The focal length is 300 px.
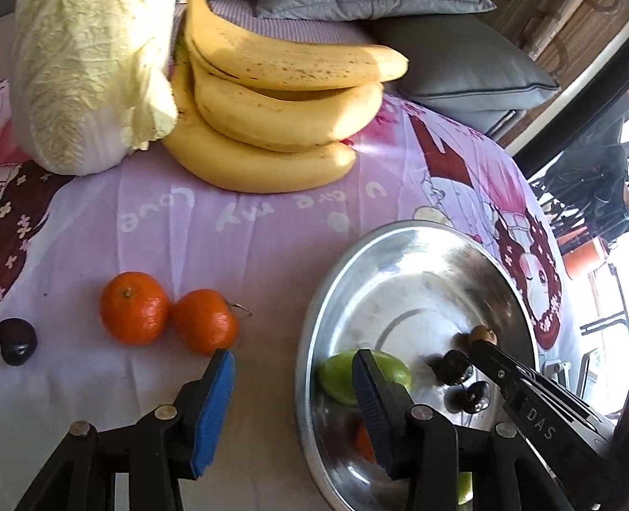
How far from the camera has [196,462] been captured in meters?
0.060

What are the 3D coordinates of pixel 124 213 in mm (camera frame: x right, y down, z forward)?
(-127, -31, 170)

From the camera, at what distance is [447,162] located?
333mm

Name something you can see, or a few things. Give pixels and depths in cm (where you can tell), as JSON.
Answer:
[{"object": "loose cherry", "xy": [16, 340]}, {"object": "cabbage", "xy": [89, 54]}, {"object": "partly hidden orange fruit", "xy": [364, 440]}, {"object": "pink printed cloth", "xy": [244, 219], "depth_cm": 20.3}, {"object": "green fruit", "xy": [336, 379], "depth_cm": 15.5}, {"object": "steel bowl", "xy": [394, 258], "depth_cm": 21.6}]

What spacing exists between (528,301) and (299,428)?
297mm

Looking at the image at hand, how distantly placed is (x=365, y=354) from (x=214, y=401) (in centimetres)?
5.9

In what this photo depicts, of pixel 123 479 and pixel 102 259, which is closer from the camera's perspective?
pixel 123 479

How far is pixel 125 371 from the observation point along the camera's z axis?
0.438 ft

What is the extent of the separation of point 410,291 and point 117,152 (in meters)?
0.239

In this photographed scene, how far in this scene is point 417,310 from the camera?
0.724 ft

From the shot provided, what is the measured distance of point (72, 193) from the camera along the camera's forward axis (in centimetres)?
16.3

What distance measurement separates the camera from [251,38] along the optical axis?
145 millimetres

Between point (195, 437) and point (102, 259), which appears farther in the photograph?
point (102, 259)

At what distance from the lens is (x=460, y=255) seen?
232mm

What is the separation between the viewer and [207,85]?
0.526 ft

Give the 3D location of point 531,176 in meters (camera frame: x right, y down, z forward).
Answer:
(0.713, -0.273, 0.758)

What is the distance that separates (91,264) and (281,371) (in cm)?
13.9

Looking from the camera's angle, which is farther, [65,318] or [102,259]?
[102,259]
